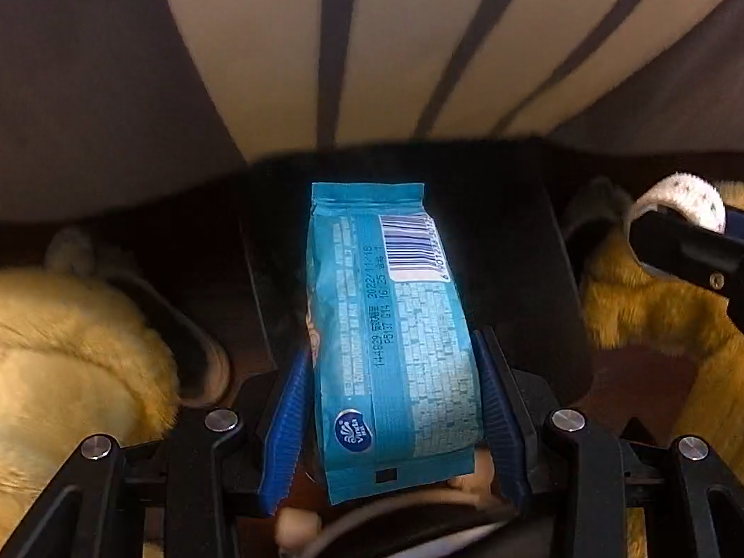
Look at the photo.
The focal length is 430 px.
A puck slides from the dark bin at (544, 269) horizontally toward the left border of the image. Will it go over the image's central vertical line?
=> yes
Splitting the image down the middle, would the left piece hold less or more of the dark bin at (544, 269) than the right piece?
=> less
